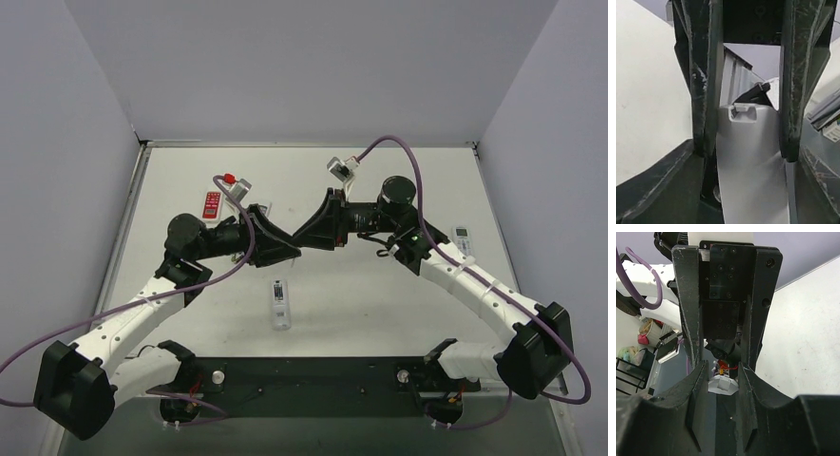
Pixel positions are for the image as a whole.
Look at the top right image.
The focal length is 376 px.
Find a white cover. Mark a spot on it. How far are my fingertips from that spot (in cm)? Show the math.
Where the fingertips would meet: at (746, 150), depth ≈ 14.9 cm
White cover: at (756, 198), depth ≈ 14.5 cm
Ahead = object depth − fingertip depth = 14.5 − 14.9 = -0.4 cm
Right of the fingertips ≈ 0.4 cm
Down from the fingertips ≈ 1.8 cm
Straight-line distance = √(ahead² + right² + down²) = √((-0.4)² + 0.4² + 1.8²) = 1.9 cm
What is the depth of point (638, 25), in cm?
68.9
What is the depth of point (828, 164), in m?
0.848
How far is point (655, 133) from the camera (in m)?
0.555
